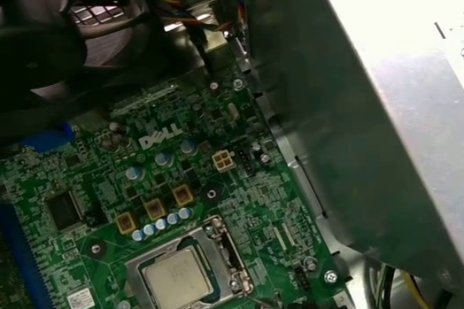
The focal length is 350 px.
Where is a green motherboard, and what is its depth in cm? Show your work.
Location: (171, 232)
Endpoints: (44, 282), (291, 176)
Apparent size = √((291 - 44)² + (282 - 176)²) = 269 px
Physical size ≈ 15.9 cm
Depth = focal length × physical size / apparent size = 350 × 15.9 / 269 = 20.7 cm
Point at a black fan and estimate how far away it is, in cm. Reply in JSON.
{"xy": [51, 81], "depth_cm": 13.4}
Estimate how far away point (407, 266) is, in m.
0.11
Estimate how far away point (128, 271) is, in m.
0.20
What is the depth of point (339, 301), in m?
0.21
